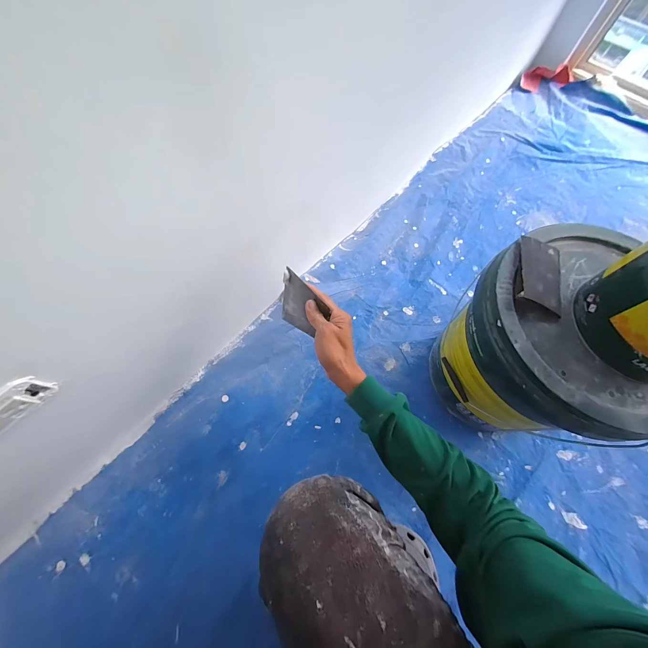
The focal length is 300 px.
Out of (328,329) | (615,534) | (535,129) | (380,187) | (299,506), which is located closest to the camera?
(299,506)

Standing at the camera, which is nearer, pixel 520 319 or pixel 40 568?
pixel 520 319

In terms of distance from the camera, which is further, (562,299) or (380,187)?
(380,187)

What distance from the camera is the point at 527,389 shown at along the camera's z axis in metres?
0.386

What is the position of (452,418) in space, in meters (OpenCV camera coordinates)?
(0.277, 0.203, 0.647)

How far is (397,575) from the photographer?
0.907 feet

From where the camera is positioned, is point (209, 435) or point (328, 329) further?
point (209, 435)

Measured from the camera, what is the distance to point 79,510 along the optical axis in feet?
1.826

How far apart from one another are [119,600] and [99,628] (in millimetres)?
40

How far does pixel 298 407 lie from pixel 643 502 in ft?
2.390

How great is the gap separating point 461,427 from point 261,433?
42.4 centimetres

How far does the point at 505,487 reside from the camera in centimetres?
60.3

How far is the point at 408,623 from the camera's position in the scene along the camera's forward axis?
0.253 m

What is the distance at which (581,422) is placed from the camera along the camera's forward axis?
1.194 feet

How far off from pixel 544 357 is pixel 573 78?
1375mm

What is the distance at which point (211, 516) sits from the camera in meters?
0.565

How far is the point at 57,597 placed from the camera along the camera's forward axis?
19.95 inches

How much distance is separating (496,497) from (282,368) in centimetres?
45.5

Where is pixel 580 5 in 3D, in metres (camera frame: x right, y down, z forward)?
(0.854, -1.060, 0.999)

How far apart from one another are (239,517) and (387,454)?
1.160ft

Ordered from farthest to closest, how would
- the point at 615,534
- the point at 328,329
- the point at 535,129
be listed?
the point at 535,129
the point at 615,534
the point at 328,329

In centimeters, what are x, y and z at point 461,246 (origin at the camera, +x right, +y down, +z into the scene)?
(38.3, -21.4, 83.5)

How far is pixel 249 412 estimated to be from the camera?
63.1 centimetres
